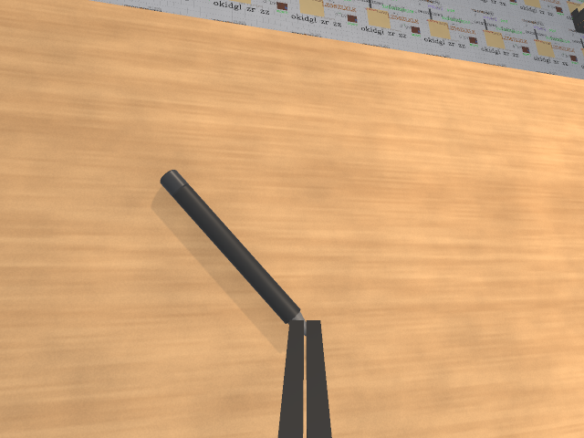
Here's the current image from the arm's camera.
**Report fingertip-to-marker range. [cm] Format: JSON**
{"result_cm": 7.7}

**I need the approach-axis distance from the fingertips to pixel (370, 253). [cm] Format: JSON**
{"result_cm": 9.8}

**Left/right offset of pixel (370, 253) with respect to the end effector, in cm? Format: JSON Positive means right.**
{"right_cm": 4.4}

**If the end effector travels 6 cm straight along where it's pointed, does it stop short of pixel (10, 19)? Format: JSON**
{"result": true}

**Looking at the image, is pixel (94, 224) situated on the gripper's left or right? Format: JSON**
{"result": "left"}

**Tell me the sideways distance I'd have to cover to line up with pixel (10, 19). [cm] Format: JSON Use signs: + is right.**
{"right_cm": -18.4}

